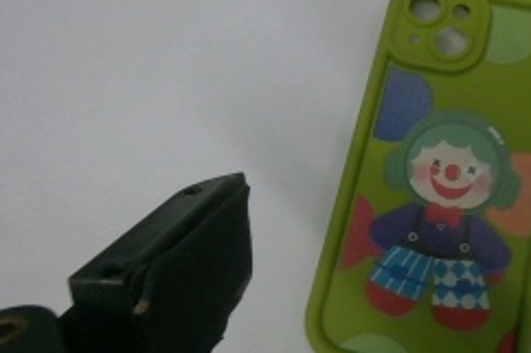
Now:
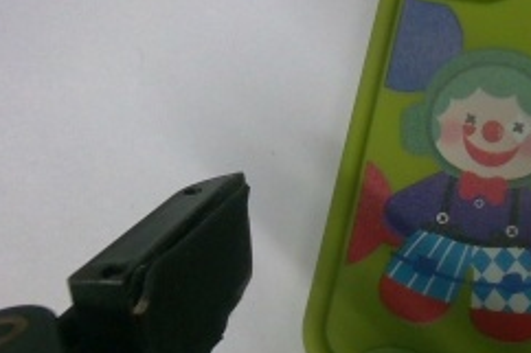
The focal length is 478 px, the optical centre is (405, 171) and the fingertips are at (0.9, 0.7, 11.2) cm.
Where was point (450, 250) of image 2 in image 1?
[417, 261]
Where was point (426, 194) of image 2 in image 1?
[401, 218]
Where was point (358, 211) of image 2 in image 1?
[350, 230]
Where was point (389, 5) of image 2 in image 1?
[378, 74]
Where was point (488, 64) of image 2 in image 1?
[451, 122]
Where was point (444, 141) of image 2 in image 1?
[416, 179]
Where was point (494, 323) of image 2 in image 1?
[449, 316]
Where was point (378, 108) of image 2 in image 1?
[367, 152]
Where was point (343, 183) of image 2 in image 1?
[339, 208]
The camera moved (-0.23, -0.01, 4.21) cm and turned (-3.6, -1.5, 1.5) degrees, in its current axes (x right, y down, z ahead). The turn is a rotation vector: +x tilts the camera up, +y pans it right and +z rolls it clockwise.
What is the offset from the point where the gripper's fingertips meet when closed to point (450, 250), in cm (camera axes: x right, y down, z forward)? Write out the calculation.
In image 1: (417, 261)
Lens distortion: small
Without the rotation = (417, 261) rotated by (3.6, 1.5, -1.5) degrees = (431, 230)
Parallax in y = 230 − 250 = -20 px
Pixels from centre = 230 − 171 = 59 px
Depth = (focal length × move down − pixels from centre × move ahead) / parallax = (478 × (-0.01) − 59 × 4.21) / (-20) = (-4.78 − 248.39) / (-20) = -253.17 / (-20) = 12.7 cm
Right of the camera = (x − centre x) × depth / focal length = (450 − 405) × 12.7 / 478 = 1.2 cm
Down from the camera = (y − centre y) × depth / focal length = (250 − 171) × 12.7 / 478 = 2.1 cm
From the fingertips = (right, down, depth) − fingertips = (1.2, 2.1, 12.7) − (0.9, 0.7, 11.2) = (0.3, 1.4, 1.5) cm
Is that point where the fingertips would close? no
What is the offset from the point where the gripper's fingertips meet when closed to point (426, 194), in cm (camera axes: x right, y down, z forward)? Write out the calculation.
In image 1: (401, 218)
Lens distortion: small
Without the rotation = (401, 218) rotated by (3.6, 1.5, -1.5) degrees = (414, 188)
Parallax in x = 414 − 426 = -12 px
Pixels from centre = 414 − 405 = 9 px
Depth = (focal length × move right − pixels from centre × move ahead) / parallax = (478 × (-0.23) − 9 × 4.21) / (-12) = (-109.94 − 37.89) / (-12) = -147.83 / (-12) = 12.3 cm
Right of the camera = (x − centre x) × depth / focal length = (426 − 405) × 12.3 / 478 = 0.5 cm
Down from the camera = (y − centre y) × depth / focal length = (194 − 171) × 12.3 / 478 = 0.6 cm
From the fingertips = (right, down, depth) − fingertips = (0.5, 0.6, 12.3) − (0.9, 0.7, 11.2) = (-0.4, -0.1, 1.1) cm
Is that point where the fingertips would close? maybe
